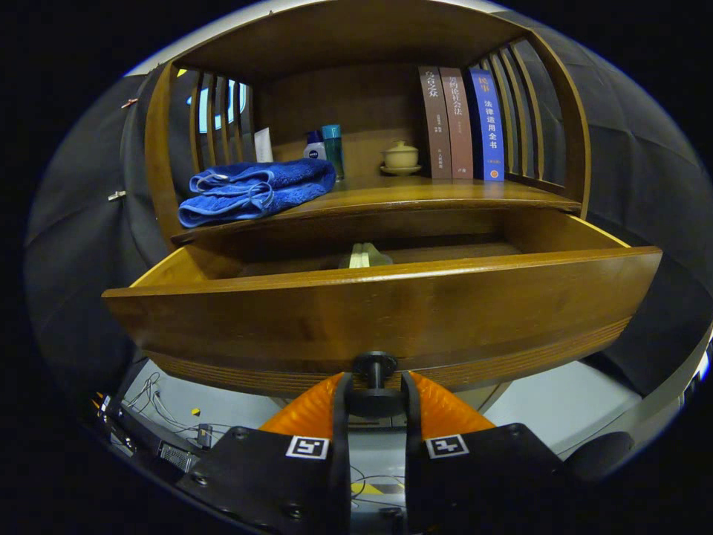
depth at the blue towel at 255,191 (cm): 23.8
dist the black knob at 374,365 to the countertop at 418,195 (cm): 20.5
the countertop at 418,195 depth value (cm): 24.9
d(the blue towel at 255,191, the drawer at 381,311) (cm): 20.8
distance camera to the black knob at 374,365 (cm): 13.0
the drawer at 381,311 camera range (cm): 12.4
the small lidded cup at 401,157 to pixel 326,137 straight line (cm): 15.5
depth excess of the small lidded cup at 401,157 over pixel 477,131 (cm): 10.2
